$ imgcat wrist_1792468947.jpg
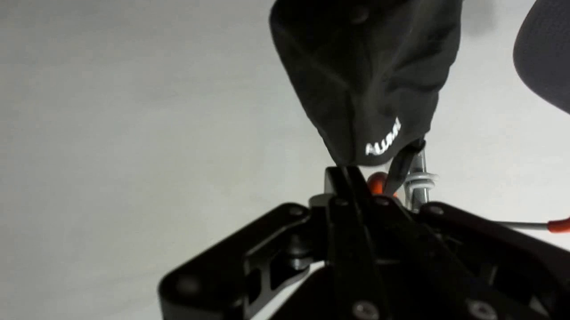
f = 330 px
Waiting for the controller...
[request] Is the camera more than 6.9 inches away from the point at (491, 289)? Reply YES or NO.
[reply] NO
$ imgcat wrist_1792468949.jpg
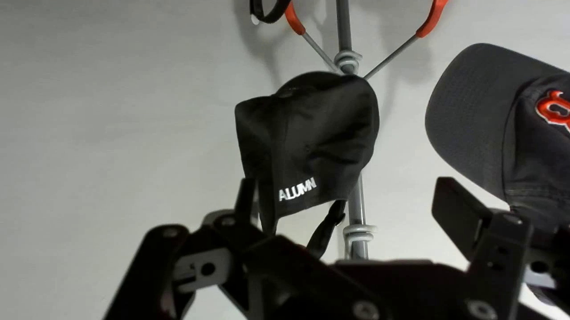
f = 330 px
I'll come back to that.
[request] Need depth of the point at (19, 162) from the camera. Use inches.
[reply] 30.9
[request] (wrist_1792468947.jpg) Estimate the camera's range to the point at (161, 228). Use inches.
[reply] 29.7
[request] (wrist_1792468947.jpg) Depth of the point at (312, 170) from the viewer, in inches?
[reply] 29.8
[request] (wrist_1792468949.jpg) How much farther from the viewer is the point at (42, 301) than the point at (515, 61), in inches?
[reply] 14.1
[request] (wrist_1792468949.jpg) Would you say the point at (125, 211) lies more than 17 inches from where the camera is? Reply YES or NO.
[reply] YES
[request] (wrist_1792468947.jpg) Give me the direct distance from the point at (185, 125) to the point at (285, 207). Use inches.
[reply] 29.5
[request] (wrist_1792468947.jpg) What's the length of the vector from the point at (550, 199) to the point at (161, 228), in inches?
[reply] 33.3
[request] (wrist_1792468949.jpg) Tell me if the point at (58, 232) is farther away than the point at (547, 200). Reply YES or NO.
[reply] YES
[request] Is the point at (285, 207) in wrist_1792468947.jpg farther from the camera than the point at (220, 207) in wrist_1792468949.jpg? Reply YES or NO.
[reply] NO
